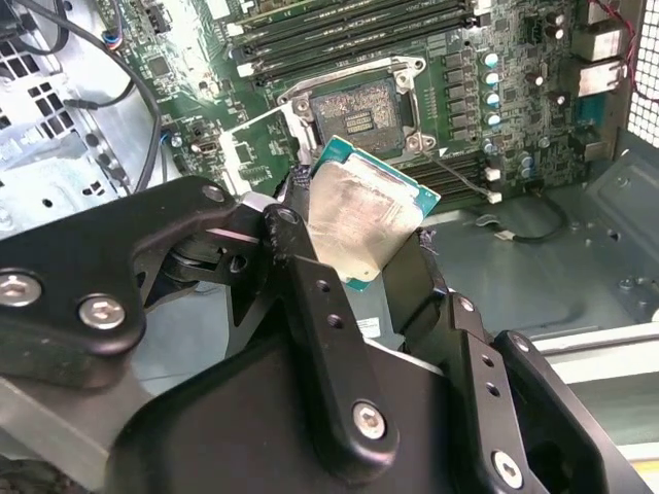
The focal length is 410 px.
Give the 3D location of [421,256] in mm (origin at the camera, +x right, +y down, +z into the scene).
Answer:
(32, 4, 139)

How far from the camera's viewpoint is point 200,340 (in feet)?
0.949

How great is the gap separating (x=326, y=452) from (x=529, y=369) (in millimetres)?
68

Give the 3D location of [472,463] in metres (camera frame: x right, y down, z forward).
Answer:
(0.023, 0.035, 0.066)

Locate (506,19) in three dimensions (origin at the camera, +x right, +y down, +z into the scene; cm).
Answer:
(11.1, -14.1, 25.2)

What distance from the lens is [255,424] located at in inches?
2.36

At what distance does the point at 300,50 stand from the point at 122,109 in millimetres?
145

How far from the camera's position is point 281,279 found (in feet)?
0.296

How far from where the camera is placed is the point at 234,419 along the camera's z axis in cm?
5.9

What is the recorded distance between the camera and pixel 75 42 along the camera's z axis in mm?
278

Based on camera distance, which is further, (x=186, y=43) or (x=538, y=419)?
(x=186, y=43)

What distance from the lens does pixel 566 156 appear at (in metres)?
0.305

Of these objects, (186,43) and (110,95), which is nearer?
(186,43)

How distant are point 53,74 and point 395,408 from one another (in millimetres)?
335

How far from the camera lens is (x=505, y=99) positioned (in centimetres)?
28.1

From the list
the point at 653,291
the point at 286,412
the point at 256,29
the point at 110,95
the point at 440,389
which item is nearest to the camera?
the point at 286,412

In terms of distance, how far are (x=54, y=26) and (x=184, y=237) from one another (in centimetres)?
27.6

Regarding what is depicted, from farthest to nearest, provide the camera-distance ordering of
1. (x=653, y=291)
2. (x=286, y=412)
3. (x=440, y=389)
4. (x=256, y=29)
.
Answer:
(x=256, y=29) → (x=653, y=291) → (x=440, y=389) → (x=286, y=412)

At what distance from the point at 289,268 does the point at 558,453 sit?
2.84 inches

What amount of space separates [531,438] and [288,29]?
0.830 feet

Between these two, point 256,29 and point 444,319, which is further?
point 256,29

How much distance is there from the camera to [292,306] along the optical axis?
81mm

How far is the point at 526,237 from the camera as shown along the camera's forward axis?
288 millimetres
